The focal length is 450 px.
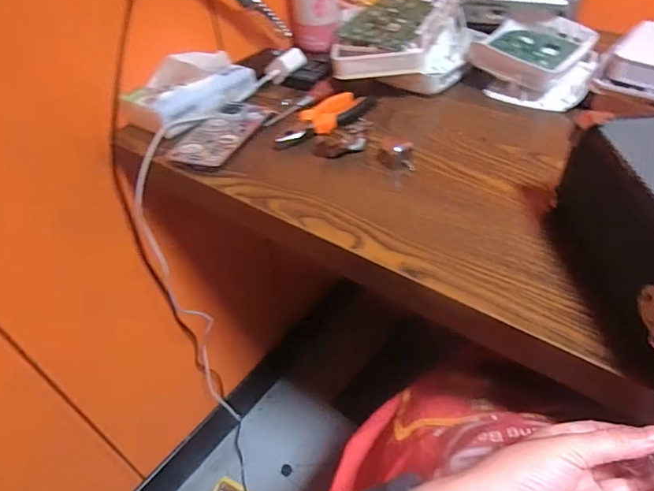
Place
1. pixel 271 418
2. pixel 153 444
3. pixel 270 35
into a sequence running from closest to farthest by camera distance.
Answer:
pixel 270 35 → pixel 153 444 → pixel 271 418

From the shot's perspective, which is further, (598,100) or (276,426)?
(276,426)

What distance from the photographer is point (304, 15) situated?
718 mm

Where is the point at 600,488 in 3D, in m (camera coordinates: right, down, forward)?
(0.164, 0.145, 0.252)

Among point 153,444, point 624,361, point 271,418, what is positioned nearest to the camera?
point 624,361

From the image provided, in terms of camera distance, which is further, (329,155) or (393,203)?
(329,155)

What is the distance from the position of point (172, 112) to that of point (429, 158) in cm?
30.4

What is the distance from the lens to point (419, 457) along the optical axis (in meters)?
0.39

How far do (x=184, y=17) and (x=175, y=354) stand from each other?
24.31 inches

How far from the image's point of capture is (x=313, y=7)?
702 millimetres

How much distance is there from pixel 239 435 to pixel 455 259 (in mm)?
799

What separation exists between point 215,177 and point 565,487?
0.43m

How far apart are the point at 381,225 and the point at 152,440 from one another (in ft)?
2.49

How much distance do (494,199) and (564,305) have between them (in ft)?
0.46

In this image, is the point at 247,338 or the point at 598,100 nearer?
the point at 598,100

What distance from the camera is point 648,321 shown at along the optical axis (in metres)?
0.28

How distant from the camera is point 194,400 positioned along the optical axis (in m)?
0.98

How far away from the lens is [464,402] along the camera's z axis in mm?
464

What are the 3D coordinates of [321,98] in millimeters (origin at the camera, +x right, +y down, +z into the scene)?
(-4, -189, 601)

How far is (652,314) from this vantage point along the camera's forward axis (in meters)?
0.28

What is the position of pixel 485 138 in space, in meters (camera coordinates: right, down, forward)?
(0.188, -0.126, 0.526)

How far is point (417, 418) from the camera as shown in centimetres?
45.7

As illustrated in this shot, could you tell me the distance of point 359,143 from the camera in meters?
0.52
